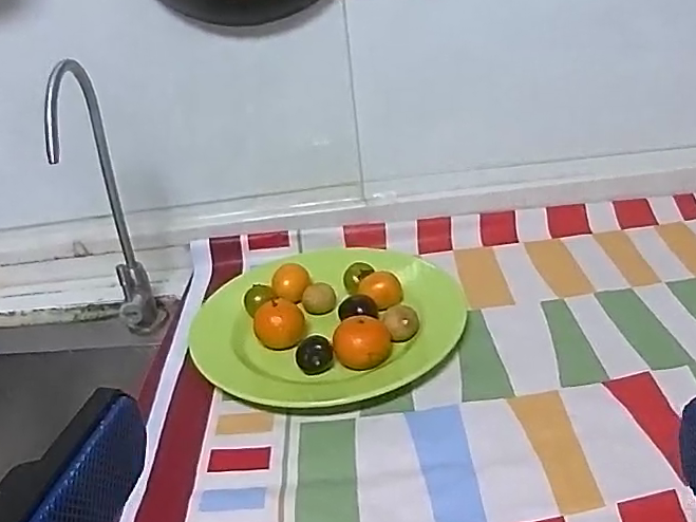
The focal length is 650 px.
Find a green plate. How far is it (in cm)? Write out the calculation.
Location: (234, 361)
Opposite edges: (194, 361), (464, 296)
Apparent size = sqrt((464 - 194)^2 + (361 - 296)^2) = 278 px
Real size ≈ 21.8 cm
Distance from the camera = focal length * real size / apparent size = 650 * 21.8 / 278 = 51.0 cm
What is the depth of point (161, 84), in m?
0.580
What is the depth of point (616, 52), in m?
0.626
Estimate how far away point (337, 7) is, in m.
0.576
